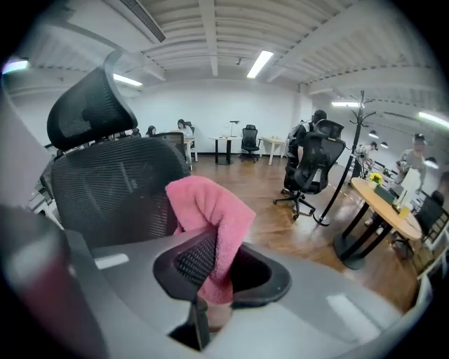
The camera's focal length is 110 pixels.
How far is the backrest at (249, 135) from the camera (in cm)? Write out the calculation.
True size ≈ 68.6 cm
Opposite edges: (249, 145), (250, 124)
Size in the image = √((250 - 249)² + (145 - 124)²) = 21 px
Distance = focal length × true size / size in the image = 110 × 68.6 / 21 = 359.3 cm
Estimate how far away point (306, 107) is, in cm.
290.1
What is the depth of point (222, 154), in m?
3.52
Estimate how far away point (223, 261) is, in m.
0.09
